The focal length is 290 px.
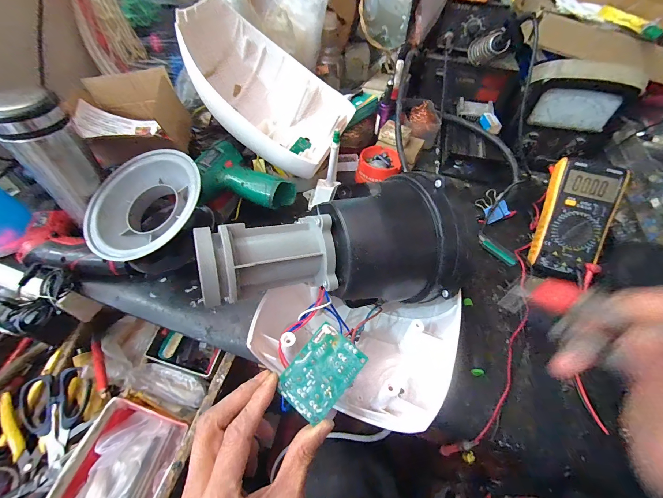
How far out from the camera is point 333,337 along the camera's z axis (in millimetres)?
252

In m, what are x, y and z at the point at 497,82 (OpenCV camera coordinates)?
(0.354, -0.353, 0.623)

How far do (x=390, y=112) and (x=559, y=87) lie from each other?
0.290 metres

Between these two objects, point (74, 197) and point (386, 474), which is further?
point (386, 474)

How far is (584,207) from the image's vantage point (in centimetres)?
42.0

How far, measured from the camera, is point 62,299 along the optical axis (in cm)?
36.5

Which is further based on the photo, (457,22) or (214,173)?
(457,22)

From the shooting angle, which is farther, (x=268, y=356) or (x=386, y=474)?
(x=386, y=474)

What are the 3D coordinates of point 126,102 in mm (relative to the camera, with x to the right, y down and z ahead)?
(-320, -228, 457)

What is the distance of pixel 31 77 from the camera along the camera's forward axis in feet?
1.505

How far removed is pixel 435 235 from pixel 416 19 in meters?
0.543

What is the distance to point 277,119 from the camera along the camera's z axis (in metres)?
0.530

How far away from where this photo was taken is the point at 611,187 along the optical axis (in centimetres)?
41.3

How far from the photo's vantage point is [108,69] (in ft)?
1.811

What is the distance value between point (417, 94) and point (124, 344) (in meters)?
0.773

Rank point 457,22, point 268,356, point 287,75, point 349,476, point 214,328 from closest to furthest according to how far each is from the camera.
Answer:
point 268,356 < point 214,328 < point 349,476 < point 287,75 < point 457,22

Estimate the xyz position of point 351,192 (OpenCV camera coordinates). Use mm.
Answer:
(21, -57, 296)

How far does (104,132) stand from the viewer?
17.42 inches

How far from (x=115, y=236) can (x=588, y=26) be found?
29.89 inches

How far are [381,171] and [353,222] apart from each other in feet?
1.007

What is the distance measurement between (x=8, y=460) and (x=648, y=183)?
98.1 centimetres

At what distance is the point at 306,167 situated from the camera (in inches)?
16.35

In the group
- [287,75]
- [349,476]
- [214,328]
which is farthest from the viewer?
[287,75]
